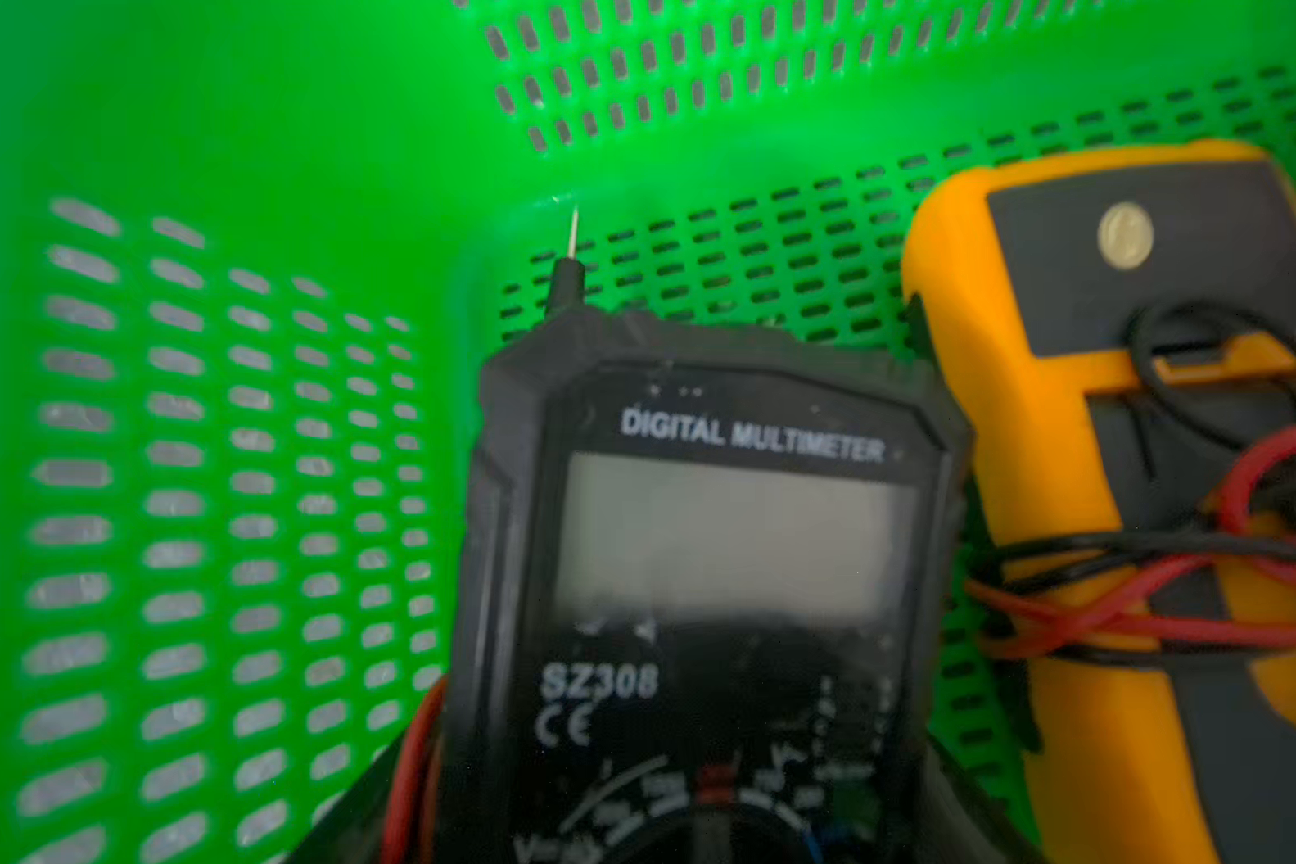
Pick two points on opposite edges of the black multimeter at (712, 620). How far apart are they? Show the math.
Actual size ~ 5.8 cm
Edges: (459, 592), (936, 645)
Size in the image = sqrt((936 - 459)**2 + (645 - 592)**2) = 480 px
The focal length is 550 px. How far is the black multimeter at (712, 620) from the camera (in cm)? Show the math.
Distance from the camera = focal length * actual size / size in the image = 550 * 5.8 / 480 = 6.6 cm
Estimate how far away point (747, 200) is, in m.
0.177
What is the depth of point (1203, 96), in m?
0.167
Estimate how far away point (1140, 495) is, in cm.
11.4
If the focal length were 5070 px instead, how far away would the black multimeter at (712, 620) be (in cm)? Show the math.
Distance from the camera = focal length * actual size / size in the image = 5070 * 5.8 / 480 = 61.3 cm
